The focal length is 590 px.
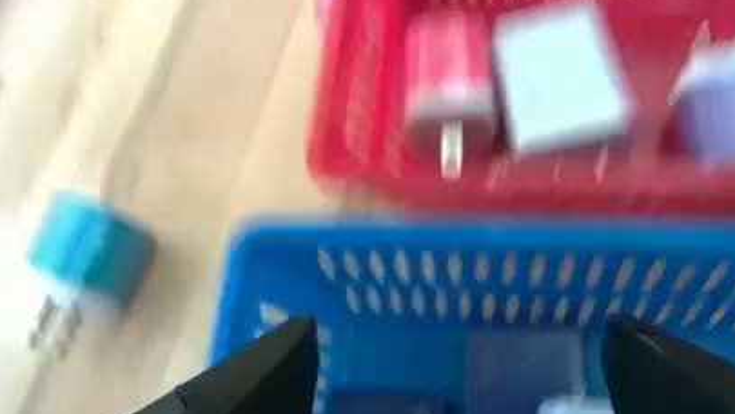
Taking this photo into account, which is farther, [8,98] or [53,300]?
[8,98]

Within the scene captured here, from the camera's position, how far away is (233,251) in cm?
14.9

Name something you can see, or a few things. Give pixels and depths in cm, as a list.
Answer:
- blue tray (552, 251): 13.5 cm

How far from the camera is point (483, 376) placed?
0.163m

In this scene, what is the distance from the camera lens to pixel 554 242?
131 millimetres

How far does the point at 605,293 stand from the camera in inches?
5.82

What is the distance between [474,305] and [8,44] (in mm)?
260

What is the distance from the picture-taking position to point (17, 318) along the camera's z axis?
233mm

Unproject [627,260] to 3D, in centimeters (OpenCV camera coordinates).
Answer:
(6.1, 1.2, 13.3)

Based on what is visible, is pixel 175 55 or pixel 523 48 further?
pixel 175 55

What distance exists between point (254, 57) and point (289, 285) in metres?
0.124

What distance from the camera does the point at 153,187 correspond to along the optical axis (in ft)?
0.785

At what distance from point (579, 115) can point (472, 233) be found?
6.4 cm

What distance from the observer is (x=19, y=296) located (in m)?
0.236

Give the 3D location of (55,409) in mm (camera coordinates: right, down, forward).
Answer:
(-111, 72, 213)

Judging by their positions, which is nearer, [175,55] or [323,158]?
[323,158]

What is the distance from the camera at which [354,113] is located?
17.2 centimetres

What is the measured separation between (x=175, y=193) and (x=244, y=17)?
83mm
